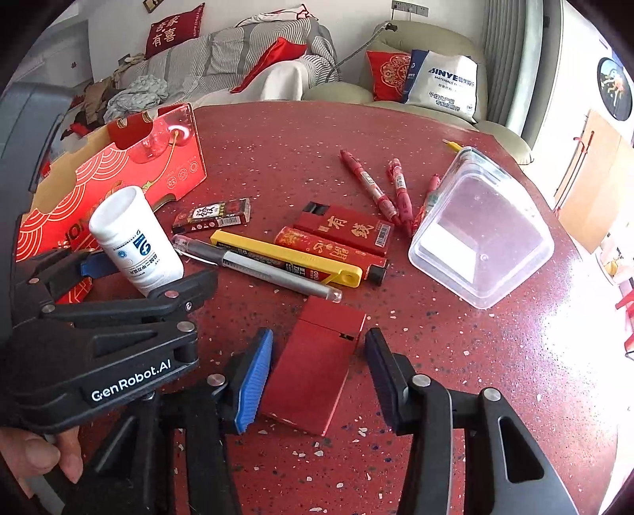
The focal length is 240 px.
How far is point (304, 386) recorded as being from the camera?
4.16 inches

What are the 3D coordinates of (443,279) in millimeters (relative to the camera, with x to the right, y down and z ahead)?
(80, 6, 142)

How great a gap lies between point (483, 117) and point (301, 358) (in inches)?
62.97

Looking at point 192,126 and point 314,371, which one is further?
point 192,126

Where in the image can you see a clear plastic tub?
(484, 230)

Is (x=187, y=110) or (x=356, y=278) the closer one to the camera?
(x=356, y=278)

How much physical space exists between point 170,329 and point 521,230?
168 millimetres

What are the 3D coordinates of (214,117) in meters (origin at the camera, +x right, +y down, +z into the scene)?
(-0.222, -0.326, 0.411)

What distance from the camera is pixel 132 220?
98 mm

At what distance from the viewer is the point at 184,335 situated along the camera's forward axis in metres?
0.077

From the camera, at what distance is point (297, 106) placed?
42.9 cm

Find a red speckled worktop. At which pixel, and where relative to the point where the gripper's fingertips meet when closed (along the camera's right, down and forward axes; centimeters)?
(495,357), offset (11.0, 1.8, -1.2)

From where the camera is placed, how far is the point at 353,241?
161mm

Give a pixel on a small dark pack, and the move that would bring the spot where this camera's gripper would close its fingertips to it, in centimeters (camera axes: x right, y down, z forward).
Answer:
(214,214), offset (-8.4, -8.1, 4.9)

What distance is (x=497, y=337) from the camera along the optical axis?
125 millimetres

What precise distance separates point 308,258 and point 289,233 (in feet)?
0.100

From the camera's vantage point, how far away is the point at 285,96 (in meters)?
0.825

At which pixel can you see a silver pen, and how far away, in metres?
[258, 266], 0.147 metres

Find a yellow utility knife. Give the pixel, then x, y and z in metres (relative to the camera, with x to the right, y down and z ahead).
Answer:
(285, 258), at (-0.020, -0.008, 0.146)

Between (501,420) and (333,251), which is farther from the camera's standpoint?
(333,251)

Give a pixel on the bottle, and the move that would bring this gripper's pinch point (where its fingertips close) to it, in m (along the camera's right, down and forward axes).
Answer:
[135, 242], offset (-0.100, -0.052, -0.025)

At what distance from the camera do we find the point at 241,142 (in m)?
0.300

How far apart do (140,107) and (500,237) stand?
2002 mm
